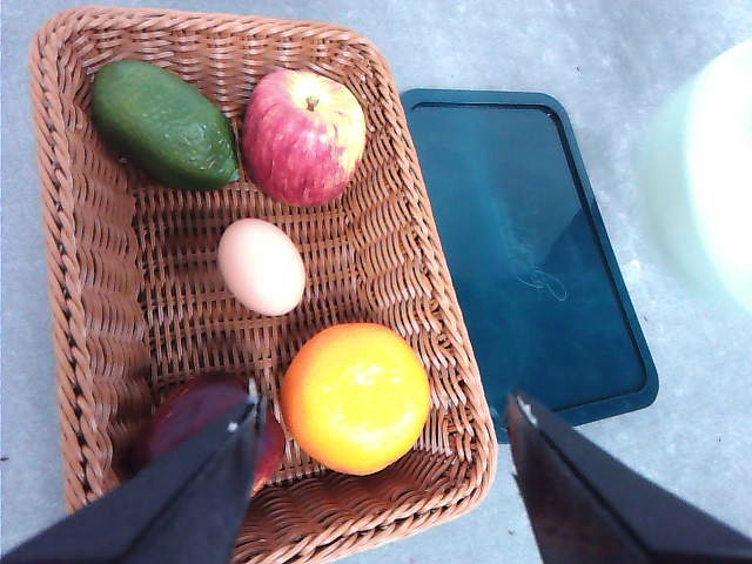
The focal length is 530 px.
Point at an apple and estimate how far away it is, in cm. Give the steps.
Location: (304, 136)
Edges: (278, 200), (325, 77)
Apparent span = √((325 − 278)² + (200 − 77)²) = 132 px
True span ≈ 7.7 cm
Distance from the camera = focal length × true span ÷ apparent span = 530 × 7.7 ÷ 132 = 30.9 cm
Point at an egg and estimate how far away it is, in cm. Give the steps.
Location: (261, 267)
Edges: (229, 225), (293, 308)
Apparent span = √((293 − 229)² + (308 − 225)²) = 105 px
True span ≈ 5.8 cm
Distance from the camera = focal length × true span ÷ apparent span = 530 × 5.8 ÷ 105 = 29.3 cm
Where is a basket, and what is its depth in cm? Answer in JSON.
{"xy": [73, 294], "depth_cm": 23.7}
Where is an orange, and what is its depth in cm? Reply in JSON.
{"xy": [354, 397], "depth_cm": 26.1}
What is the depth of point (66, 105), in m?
0.269
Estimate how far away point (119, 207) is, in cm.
29.9
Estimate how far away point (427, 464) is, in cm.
29.8
